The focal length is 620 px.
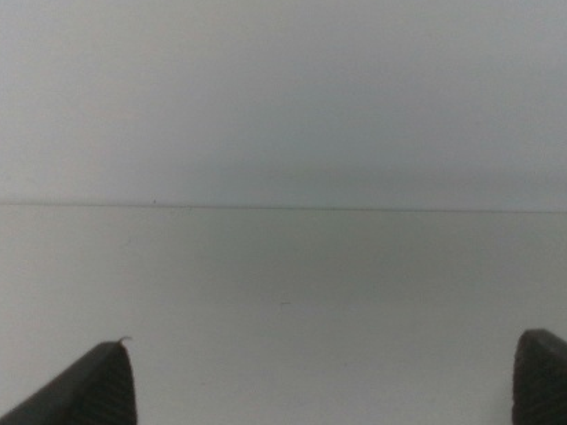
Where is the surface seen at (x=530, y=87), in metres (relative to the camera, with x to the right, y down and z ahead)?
(0.218, -0.111, 0.548)

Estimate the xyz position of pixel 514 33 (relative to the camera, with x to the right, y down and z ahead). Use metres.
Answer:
(0.189, -0.147, 0.511)

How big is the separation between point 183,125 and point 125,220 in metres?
0.12

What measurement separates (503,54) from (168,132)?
296 millimetres

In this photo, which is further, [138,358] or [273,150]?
[273,150]

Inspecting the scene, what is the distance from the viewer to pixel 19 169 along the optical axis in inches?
22.77

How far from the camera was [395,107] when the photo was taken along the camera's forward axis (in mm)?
554

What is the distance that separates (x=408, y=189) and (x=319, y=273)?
13.0 centimetres

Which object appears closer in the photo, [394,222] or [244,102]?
[244,102]

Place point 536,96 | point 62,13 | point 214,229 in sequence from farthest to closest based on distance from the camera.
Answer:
point 214,229, point 536,96, point 62,13

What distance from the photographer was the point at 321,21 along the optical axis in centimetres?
49.3

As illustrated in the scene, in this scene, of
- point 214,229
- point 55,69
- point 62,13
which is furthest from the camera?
point 214,229

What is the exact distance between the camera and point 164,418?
459 mm

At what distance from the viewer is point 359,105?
1.803ft

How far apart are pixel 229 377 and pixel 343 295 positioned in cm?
13.2

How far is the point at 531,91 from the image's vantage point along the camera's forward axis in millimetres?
552

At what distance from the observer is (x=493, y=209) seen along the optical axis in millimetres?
651

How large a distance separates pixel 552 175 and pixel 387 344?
0.26m

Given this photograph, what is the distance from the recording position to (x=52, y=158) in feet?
1.87

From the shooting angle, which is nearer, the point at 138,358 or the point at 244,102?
the point at 138,358

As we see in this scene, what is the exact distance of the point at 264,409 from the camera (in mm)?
470

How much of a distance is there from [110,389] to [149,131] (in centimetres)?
46.9

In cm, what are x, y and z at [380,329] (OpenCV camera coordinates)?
(8.4, 10.1, 53.5)
